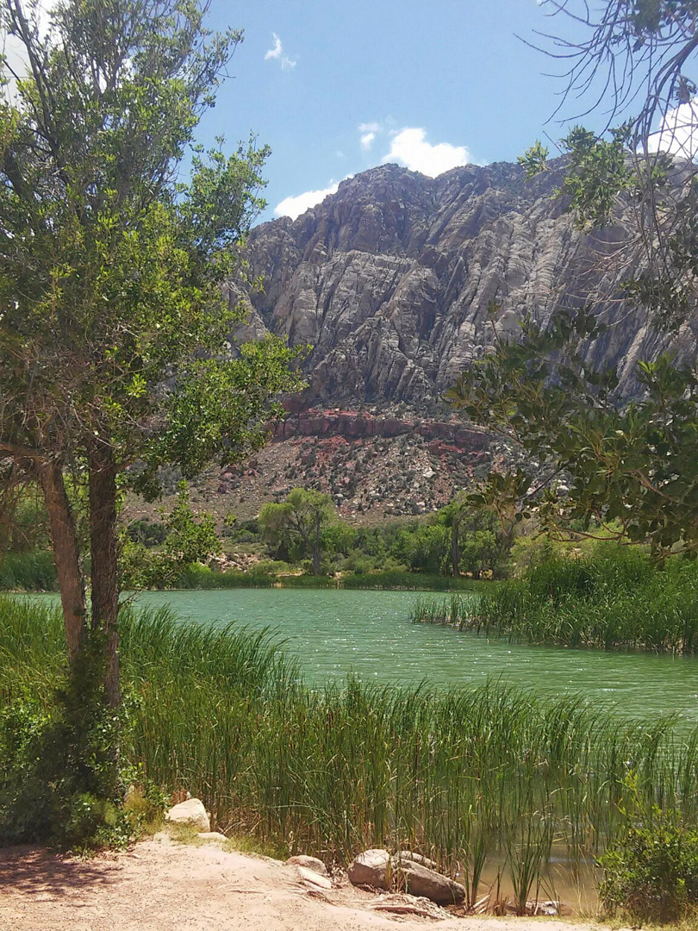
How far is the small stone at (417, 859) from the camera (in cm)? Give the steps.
Edges: (392, 856), (437, 866)
Physical span ≈ 35.7 cm
Span in the image = √((437 - 392)² + (866 - 856)²) = 46 px
Focal length ≈ 790 px
Depth = focal length × physical span / span in the image = 790 × 35.7 / 46 = 613.1 cm
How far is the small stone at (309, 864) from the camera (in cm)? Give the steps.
Edges: (286, 861), (328, 874)
Physical span ≈ 33.3 cm
Span in the image = √((328 - 286)² + (874 - 861)²) = 44 px
Depth = focal length × physical span / span in the image = 790 × 33.3 / 44 = 597.9 cm
